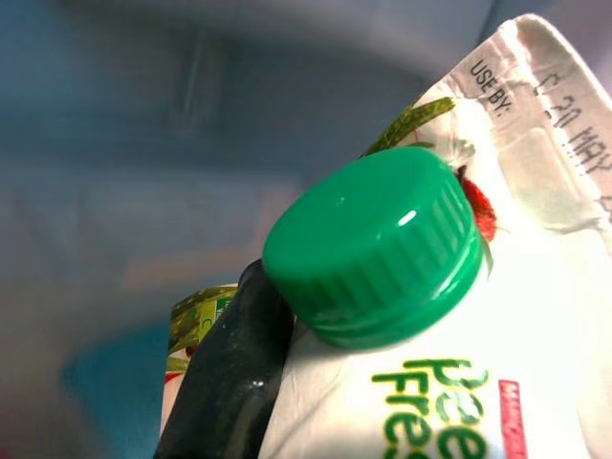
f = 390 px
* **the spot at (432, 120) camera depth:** 3 in
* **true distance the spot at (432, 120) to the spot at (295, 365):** 2 in
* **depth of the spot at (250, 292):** 3 in
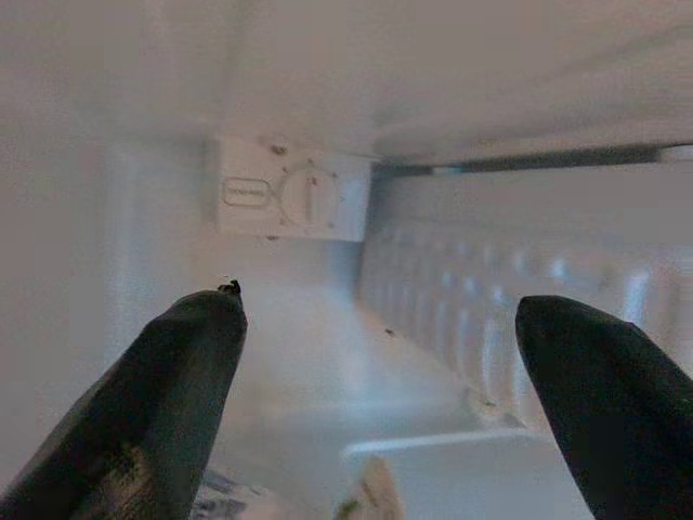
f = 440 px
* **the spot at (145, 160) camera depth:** 11 in
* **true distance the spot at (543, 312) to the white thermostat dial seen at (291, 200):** 7 in
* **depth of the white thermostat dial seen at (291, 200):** 10 in
